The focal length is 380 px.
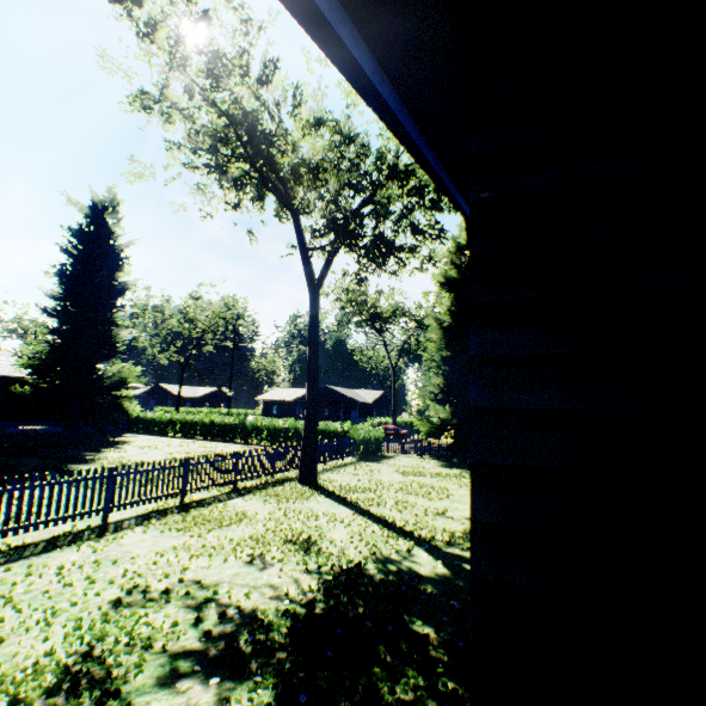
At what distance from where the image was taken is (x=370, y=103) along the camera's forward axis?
2060mm

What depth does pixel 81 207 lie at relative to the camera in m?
30.4

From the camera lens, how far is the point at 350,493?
14.2 m

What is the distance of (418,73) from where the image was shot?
81.0 inches

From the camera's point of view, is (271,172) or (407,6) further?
(271,172)

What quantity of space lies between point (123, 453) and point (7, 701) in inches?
834

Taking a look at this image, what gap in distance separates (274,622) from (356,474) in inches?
524

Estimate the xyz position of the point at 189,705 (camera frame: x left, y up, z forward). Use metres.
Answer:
(1.68, -3.63, 3.83)

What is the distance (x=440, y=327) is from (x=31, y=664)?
984 inches

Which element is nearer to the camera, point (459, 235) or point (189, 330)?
point (459, 235)

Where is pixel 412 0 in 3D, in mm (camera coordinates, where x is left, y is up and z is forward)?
(-233, 1378, 1528)

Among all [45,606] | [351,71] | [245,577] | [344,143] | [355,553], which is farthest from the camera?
[344,143]

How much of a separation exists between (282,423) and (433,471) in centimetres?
1392

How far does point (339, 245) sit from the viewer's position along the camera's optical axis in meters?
17.0

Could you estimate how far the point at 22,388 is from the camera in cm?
2701

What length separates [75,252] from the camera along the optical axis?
30.7 metres

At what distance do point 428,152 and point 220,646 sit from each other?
609 centimetres

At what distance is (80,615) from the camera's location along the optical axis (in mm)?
5305

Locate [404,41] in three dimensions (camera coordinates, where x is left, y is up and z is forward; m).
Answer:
(-0.23, 1.42, 1.77)

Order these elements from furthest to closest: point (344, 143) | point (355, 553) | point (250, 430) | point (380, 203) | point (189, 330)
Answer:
point (189, 330), point (250, 430), point (344, 143), point (380, 203), point (355, 553)

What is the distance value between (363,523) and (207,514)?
4375 mm

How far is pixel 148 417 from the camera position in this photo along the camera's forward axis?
122ft

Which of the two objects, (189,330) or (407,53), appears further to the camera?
(189,330)
